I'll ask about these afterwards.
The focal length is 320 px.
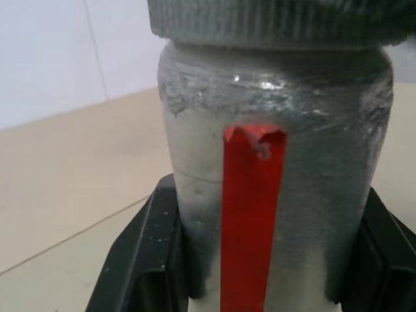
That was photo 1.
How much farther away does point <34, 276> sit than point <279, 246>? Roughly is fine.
About 180 mm.
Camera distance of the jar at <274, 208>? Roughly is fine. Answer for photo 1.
56 mm.
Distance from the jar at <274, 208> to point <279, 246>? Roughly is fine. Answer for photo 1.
It's about 8 mm.
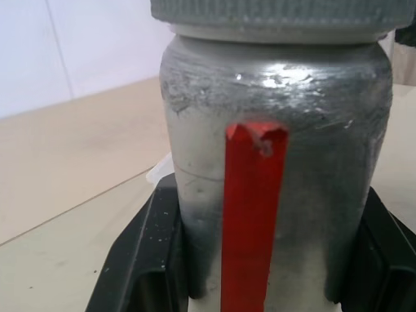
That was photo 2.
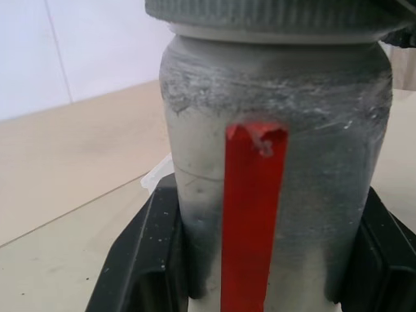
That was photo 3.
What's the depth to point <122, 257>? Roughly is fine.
Estimated at 62 mm.
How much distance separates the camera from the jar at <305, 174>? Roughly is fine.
Approximately 55 mm.
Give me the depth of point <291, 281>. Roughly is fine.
About 64 mm.
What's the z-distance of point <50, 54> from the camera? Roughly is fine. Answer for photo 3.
Roughly 628 mm from the viewpoint.
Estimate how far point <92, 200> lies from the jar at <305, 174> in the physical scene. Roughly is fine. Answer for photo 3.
~299 mm
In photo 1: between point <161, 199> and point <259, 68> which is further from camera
Point <161, 199> is further.
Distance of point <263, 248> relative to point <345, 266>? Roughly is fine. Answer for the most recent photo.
Around 22 mm, point to point.
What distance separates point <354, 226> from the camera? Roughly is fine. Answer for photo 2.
That's 64 mm.
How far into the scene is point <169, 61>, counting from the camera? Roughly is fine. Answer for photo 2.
It's 61 mm away.
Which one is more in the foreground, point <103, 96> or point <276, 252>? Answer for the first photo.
Point <276, 252> is closest.
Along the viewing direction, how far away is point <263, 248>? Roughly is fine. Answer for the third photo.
60 mm.
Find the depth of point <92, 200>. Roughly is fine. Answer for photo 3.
It's 321 mm away.
